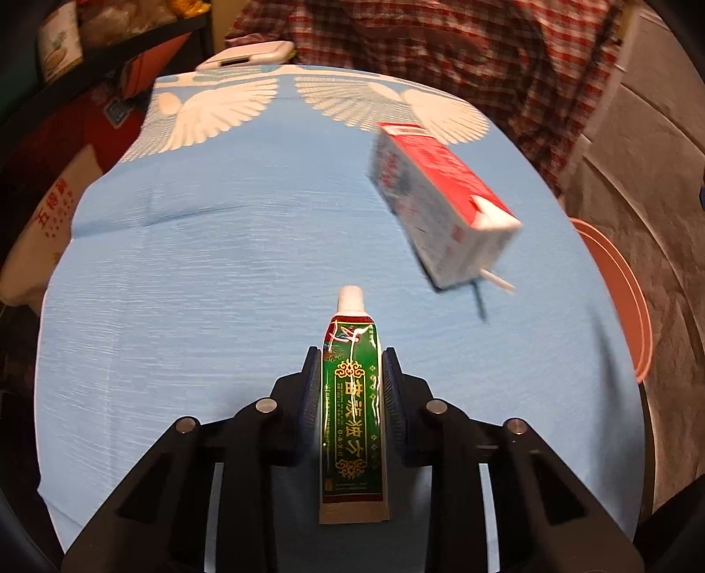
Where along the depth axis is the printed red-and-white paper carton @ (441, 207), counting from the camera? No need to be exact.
13 centimetres.
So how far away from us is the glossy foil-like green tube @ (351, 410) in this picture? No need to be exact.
10 centimetres.
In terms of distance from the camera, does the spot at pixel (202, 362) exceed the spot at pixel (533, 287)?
No.
